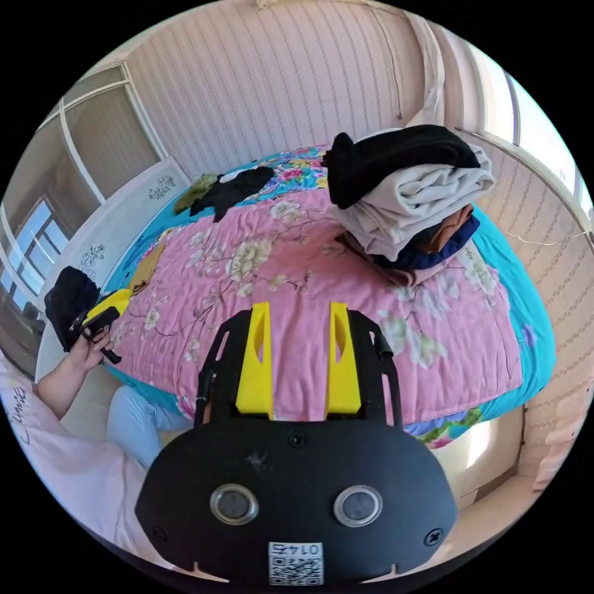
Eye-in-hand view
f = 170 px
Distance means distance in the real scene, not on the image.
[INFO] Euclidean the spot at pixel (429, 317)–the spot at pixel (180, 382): 67.1 centimetres
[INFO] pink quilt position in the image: (297, 272)
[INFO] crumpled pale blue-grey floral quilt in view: no
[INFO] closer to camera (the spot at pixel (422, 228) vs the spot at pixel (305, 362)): the spot at pixel (422, 228)
